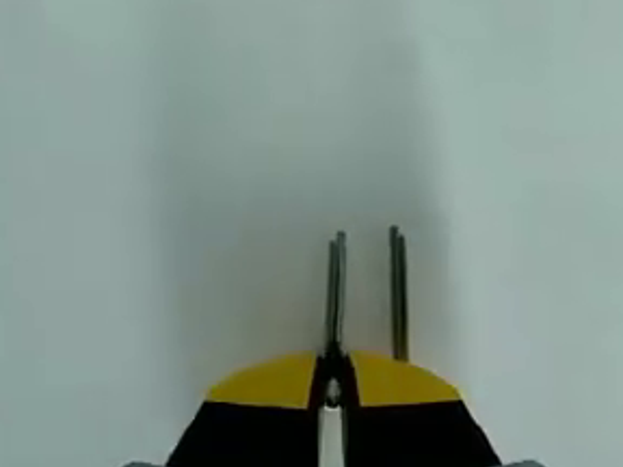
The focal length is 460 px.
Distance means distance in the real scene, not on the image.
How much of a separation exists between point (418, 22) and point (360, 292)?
3.30 inches

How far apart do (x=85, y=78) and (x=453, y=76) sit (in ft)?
0.382

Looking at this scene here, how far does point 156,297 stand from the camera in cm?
13.0

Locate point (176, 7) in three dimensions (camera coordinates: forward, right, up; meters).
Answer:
(0.129, -0.043, 0.070)

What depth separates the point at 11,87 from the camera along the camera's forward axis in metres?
0.129

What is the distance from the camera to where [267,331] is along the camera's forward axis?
0.130 m

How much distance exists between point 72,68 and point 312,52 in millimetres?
79

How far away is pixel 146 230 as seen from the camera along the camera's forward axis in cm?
12.9

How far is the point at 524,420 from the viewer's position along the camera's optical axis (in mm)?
130

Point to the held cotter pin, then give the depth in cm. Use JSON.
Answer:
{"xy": [336, 301], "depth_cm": 12.9}

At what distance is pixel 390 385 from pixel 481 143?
76 millimetres

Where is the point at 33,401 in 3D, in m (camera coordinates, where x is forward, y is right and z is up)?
(0.130, -0.094, -0.062)

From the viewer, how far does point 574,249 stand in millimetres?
130

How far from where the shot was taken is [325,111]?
5.08 inches

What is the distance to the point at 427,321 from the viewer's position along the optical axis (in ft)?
0.426
